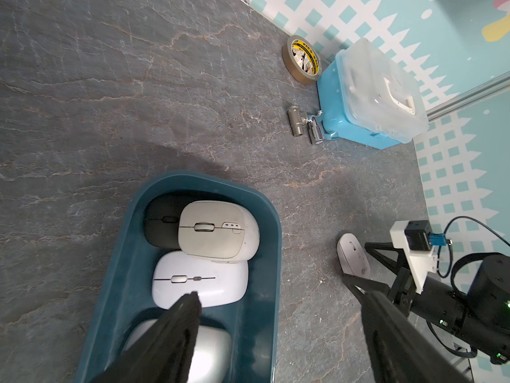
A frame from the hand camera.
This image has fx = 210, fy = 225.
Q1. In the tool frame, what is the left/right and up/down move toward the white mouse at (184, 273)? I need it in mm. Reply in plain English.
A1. Aligning the claw with the white mouse at (184, 273) in the gripper frame takes 102 millimetres left and 97 millimetres down.

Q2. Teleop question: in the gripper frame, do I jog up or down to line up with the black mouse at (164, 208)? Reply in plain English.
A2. In the gripper frame, pointing straight at the black mouse at (164, 208) requires the gripper to move down.

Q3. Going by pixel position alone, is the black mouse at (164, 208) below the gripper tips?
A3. No.

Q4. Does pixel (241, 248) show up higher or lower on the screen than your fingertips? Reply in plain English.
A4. Pixel (241, 248) is higher in the picture.

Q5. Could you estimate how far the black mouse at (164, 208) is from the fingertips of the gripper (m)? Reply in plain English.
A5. Measured at the fingertips, my distance to the black mouse at (164, 208) is 0.195 metres.

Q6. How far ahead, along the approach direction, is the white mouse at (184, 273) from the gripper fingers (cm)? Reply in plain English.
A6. To be level with the white mouse at (184, 273), the gripper must still advance 10.6 centimetres.

